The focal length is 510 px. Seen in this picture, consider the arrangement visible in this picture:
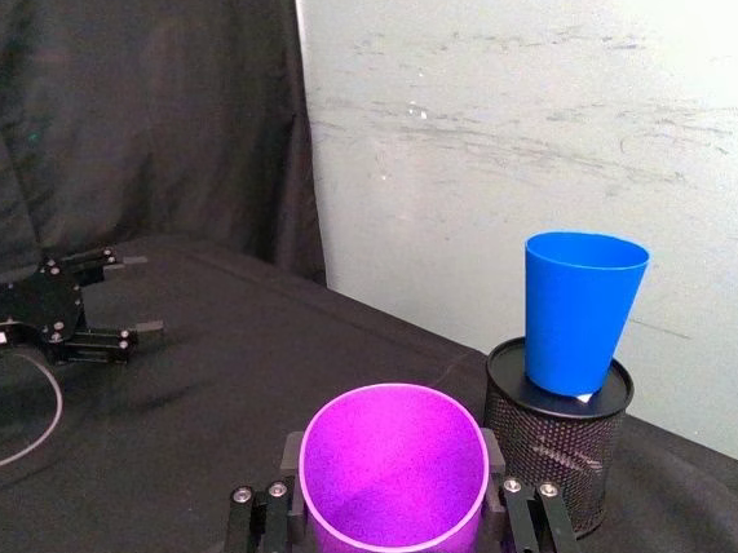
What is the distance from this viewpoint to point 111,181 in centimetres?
76.5

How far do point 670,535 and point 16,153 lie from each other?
2.714 ft

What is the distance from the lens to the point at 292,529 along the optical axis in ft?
0.432

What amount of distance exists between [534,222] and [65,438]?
1.997ft

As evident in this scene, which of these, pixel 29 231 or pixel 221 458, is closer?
pixel 221 458

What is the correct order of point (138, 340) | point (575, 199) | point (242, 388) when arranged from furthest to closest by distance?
point (575, 199), point (242, 388), point (138, 340)

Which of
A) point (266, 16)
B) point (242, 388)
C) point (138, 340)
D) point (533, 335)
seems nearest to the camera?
point (533, 335)

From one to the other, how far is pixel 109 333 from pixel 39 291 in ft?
0.216

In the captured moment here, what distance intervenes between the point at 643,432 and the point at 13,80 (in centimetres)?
82.7

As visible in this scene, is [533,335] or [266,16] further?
[266,16]

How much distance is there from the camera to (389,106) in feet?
2.763

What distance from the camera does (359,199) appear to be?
3.145 feet

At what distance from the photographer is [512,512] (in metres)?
0.131

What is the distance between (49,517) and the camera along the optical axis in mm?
325

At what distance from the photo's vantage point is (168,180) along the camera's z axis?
32.16 inches

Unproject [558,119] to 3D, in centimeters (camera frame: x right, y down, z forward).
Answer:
(24.0, -19.9, 65.1)

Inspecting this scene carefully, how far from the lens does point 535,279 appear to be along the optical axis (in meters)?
0.276

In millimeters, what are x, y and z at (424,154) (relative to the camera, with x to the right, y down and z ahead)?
(89, -195, 821)

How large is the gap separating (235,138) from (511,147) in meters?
0.457

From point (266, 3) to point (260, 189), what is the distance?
312 millimetres

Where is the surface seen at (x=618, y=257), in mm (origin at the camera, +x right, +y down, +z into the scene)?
(143, -11, 294)

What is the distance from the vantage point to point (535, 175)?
69.6 centimetres

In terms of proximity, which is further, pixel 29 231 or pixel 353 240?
pixel 353 240
